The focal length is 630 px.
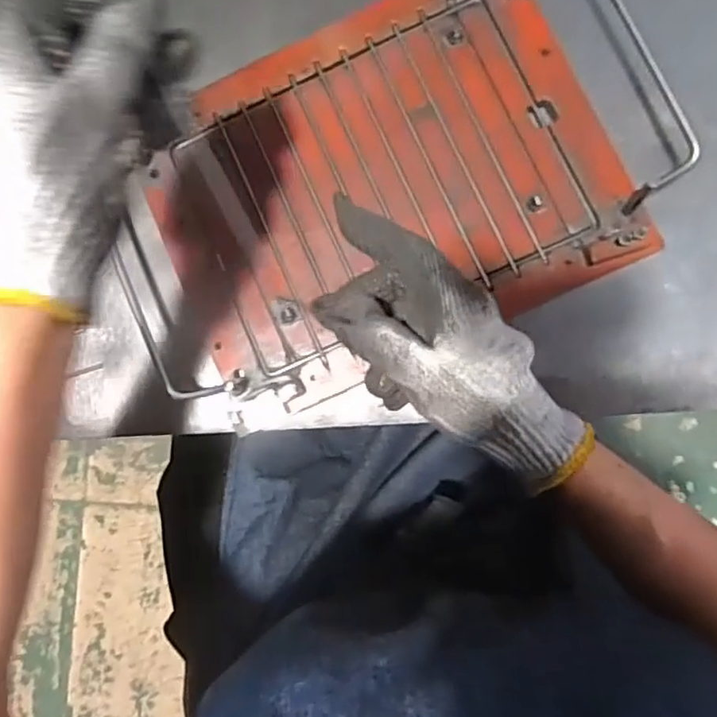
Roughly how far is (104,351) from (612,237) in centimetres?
36.1

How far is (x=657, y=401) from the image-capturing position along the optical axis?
42.9cm

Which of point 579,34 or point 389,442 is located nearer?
point 579,34

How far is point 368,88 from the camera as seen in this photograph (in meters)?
0.446

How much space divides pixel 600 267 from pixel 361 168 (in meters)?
0.173

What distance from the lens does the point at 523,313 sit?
17.15 inches

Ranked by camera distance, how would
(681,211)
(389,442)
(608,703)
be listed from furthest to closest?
(389,442) → (681,211) → (608,703)

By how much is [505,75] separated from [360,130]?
0.105m

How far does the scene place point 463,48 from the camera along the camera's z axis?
442mm

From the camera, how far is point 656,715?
0.233m

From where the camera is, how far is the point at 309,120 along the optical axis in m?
0.446

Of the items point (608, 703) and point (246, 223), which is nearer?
point (608, 703)

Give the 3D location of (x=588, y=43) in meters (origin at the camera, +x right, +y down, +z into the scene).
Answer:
(0.159, -0.221, 0.455)

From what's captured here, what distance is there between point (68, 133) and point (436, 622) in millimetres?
257

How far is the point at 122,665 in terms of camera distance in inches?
44.05

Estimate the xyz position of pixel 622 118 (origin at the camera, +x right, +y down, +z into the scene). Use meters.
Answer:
(0.182, -0.167, 0.454)

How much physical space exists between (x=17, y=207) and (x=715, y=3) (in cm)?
47.1

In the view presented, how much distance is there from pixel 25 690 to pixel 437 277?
1.222 m

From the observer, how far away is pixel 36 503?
28.1 cm

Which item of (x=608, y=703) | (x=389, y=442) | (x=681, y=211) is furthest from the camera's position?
(x=389, y=442)

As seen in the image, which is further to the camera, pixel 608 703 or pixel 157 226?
pixel 157 226

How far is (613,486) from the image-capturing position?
324 millimetres

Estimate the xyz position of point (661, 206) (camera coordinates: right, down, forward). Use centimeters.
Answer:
(19.9, -10.1, 43.4)
